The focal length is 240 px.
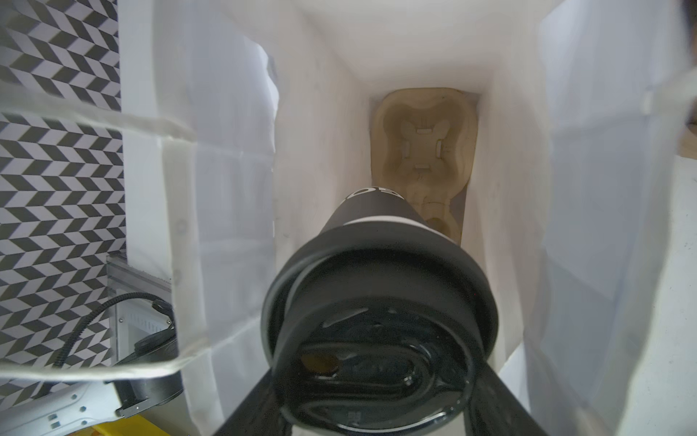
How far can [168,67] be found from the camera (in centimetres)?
7.2

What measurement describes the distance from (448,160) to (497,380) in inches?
9.01

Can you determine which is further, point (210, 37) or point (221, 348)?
point (221, 348)

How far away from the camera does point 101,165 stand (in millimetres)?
476

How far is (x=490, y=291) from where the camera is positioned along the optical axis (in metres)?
0.08

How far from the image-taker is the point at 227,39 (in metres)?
0.08

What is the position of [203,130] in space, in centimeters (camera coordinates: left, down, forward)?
(5.8, -3.2, 8.6)

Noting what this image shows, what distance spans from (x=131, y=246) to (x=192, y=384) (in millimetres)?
566

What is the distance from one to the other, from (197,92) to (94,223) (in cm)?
64.8

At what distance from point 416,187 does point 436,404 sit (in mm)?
232

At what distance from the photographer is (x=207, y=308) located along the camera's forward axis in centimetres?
10.3

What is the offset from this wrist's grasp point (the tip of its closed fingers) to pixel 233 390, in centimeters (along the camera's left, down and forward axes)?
(6.4, 2.2, 2.2)

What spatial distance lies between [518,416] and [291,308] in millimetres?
65

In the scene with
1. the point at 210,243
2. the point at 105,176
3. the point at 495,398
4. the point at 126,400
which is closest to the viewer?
the point at 495,398

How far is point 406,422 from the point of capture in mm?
81

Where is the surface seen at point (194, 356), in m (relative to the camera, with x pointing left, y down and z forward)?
(0.073, 0.050, 0.101)

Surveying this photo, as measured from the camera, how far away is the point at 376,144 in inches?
10.76

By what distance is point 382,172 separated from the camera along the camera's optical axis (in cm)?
28.3

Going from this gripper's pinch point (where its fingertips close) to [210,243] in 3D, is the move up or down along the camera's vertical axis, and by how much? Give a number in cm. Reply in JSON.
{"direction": "up", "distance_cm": 4.4}

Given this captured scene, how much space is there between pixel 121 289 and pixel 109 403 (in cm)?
30.6

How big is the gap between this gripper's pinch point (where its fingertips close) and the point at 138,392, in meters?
0.42

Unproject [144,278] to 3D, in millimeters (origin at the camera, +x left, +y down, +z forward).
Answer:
(458, 96, 495)

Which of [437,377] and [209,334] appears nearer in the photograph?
[437,377]

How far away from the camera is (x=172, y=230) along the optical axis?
0.288 feet

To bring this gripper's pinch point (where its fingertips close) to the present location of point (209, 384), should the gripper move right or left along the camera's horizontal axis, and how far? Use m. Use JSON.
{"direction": "left", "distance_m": 0.069}

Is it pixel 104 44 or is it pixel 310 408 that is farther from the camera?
pixel 104 44

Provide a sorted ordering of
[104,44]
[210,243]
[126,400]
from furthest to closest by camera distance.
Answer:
[104,44]
[126,400]
[210,243]
